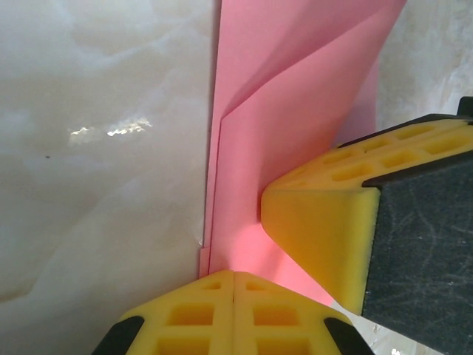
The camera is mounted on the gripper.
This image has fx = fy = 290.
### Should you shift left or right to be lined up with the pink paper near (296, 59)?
right

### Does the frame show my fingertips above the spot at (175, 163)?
nope

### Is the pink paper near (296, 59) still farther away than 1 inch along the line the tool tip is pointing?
yep

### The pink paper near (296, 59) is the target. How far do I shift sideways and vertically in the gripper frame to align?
0.8 inches to the right; 2.6 inches up

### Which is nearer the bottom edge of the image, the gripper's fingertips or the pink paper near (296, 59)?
the gripper's fingertips

